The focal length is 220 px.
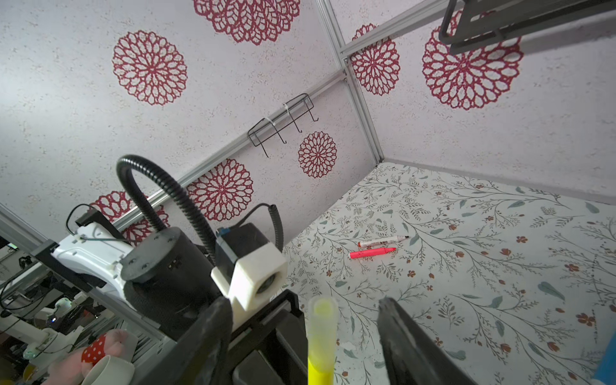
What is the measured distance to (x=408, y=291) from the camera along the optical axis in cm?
44.9

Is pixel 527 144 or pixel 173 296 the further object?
pixel 527 144

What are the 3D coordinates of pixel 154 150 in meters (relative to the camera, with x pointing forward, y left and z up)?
(0.620, 0.437, 0.099)

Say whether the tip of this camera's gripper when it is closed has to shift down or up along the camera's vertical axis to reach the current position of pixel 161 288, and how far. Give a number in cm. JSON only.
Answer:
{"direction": "down", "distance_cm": 3.1}

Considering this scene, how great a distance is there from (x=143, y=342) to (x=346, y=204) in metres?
0.841

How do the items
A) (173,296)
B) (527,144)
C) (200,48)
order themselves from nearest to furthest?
(173,296) → (527,144) → (200,48)

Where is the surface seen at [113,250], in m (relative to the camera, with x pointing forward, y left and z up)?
(0.310, 0.278, -0.086)

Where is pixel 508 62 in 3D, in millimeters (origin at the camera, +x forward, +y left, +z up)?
(436, -412, 237)

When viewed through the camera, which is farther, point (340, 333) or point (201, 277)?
point (340, 333)

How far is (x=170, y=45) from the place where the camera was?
58.3 cm

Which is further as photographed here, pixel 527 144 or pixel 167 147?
pixel 167 147

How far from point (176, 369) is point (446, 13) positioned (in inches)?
22.20

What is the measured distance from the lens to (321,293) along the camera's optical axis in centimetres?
55.0

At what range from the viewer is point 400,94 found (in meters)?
0.690

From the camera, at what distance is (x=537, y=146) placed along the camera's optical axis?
47.4 centimetres

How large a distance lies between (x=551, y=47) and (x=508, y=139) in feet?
0.619

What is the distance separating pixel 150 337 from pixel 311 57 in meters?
1.071

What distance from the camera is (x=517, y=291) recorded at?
363 millimetres

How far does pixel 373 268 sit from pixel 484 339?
8.96 inches

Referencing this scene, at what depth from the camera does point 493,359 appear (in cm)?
31.7

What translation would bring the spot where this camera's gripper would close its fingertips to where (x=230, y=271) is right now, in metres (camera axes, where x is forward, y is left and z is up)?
(0.050, 0.049, -0.002)

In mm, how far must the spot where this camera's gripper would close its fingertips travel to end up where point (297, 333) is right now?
100

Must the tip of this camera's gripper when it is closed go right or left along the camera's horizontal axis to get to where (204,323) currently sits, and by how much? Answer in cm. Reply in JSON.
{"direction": "left", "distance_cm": 3.4}

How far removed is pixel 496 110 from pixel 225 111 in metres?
0.720

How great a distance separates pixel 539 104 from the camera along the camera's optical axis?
1.423 ft

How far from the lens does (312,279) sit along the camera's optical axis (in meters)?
0.600

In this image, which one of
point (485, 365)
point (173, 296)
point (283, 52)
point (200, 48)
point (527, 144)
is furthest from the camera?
point (283, 52)
